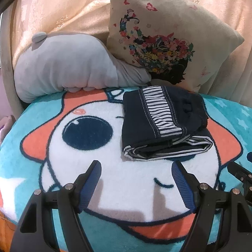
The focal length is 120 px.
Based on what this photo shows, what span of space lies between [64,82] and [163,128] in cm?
27.6

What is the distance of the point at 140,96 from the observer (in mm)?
214

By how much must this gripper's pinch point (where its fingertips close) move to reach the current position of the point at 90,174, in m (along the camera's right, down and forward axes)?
(-0.042, 0.001, -0.038)

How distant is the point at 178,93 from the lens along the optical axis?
0.638 feet

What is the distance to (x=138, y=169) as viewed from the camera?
0.550ft

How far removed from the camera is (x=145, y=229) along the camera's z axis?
10.5cm

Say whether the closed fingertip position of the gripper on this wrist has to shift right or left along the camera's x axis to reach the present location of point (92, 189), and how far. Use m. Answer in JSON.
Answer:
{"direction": "left", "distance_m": 0.042}

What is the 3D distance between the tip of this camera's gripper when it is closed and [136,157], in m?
0.05

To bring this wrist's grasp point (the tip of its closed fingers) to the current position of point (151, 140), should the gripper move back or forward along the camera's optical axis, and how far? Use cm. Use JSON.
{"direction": "forward", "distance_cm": 2.6}

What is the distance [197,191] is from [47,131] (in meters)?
0.27

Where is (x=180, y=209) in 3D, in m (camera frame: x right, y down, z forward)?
(0.073, 0.115, 0.120)

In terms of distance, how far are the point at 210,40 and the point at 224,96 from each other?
0.29m

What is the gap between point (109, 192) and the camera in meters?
0.14

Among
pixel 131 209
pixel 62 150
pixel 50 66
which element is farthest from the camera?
pixel 50 66

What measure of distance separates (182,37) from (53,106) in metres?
0.36

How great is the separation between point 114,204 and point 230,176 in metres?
0.21

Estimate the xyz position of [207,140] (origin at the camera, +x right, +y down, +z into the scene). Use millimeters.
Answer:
(145, 26, 177)

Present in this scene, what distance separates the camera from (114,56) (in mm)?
295

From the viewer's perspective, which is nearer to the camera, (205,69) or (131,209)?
(131,209)

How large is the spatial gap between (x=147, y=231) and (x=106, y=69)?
0.33m

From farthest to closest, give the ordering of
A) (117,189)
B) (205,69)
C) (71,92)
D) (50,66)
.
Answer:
1. (71,92)
2. (205,69)
3. (50,66)
4. (117,189)

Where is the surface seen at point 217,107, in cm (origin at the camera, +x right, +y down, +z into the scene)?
(29.3, -6.4, 29.6)

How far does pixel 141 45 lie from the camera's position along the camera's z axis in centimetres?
23.1

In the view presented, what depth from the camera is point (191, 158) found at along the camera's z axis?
7.01 inches

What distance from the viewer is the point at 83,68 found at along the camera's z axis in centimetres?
25.1

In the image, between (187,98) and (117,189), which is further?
(187,98)

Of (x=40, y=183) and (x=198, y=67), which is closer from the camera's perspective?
(x=40, y=183)
